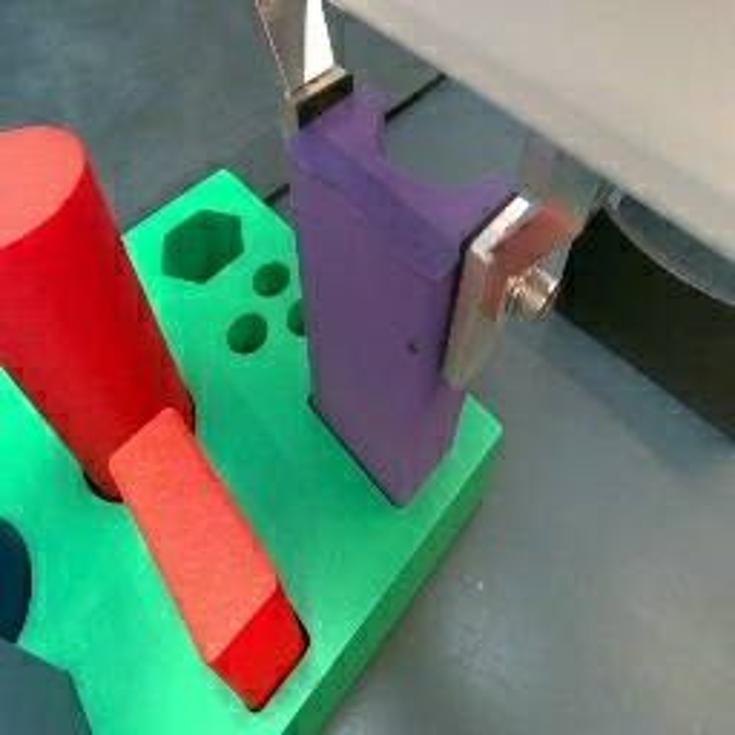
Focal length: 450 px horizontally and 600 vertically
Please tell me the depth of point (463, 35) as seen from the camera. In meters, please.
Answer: The depth is 0.072 meters.
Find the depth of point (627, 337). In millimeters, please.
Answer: 270 millimeters from the camera.
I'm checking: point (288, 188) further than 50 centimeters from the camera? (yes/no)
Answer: no
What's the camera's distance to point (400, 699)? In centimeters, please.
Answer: The depth is 19.8 centimeters.
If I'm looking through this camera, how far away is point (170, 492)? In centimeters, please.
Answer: That's 13.9 centimeters.
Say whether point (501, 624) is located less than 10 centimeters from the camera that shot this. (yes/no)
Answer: no
